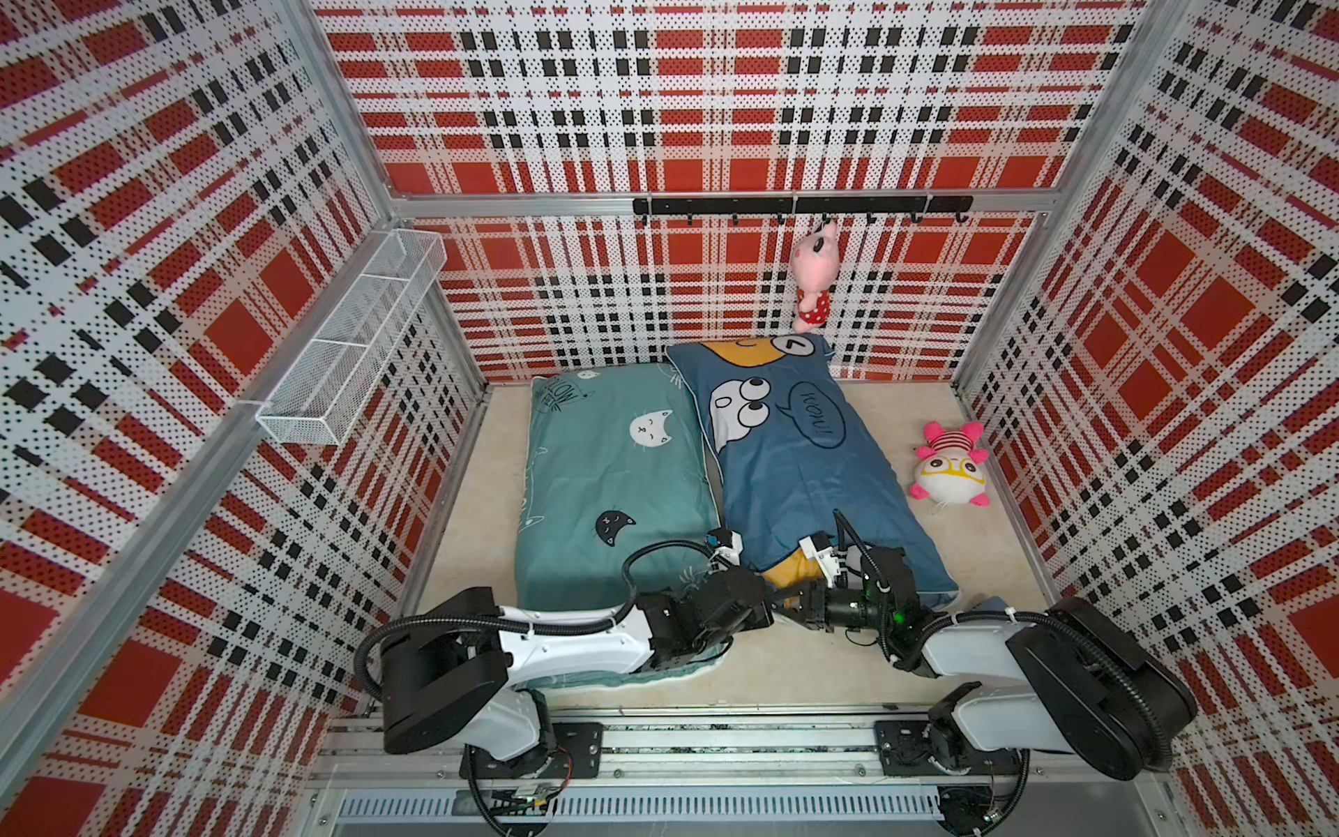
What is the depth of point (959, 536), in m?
0.978
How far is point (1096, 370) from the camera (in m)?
0.857
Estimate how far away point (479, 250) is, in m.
1.006
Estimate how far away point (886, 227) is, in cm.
97.9
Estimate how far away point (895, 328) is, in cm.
117.9
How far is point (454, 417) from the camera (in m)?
1.189
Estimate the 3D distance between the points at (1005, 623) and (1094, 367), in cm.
56.2
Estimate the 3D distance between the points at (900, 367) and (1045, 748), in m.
0.882
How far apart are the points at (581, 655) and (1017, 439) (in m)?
0.990
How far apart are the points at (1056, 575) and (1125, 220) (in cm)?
62.3
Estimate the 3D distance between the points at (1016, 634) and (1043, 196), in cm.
80.2
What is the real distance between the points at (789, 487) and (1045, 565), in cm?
54.6
